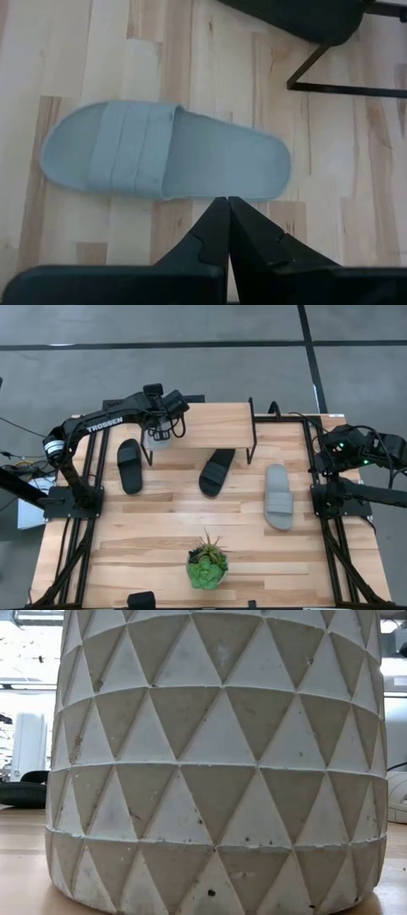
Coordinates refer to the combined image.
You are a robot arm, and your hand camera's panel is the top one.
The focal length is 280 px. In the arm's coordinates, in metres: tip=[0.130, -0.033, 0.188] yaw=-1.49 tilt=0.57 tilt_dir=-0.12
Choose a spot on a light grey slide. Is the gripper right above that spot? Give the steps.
Light grey slide: pixel (164, 163)
Spot straight below the gripper: (186, 212)
Offset right in the image ≈ -0.025 m
Offset up in the image ≈ 0.041 m
Image right, in the arm's axes = (cos(yaw), sin(yaw)) = (cos(-1.49), sin(-1.49)) = (0.081, -0.997)
Image up, in the arm's axes = (-sin(yaw), cos(yaw)) = (0.997, 0.081)
Move = offset right × image right + offset up × image up = -0.025 × (0.081, -0.997) + 0.041 × (0.997, 0.081) = (0.039, 0.028) m
New position = tip + move = (0.130, -0.033) + (0.039, 0.028) = (0.169, -0.005) m
Length of the move = √(0.039² + 0.028²) = 0.048 m
Lined up (within 0.02 m)? 0.048 ≥ 0.02, so no
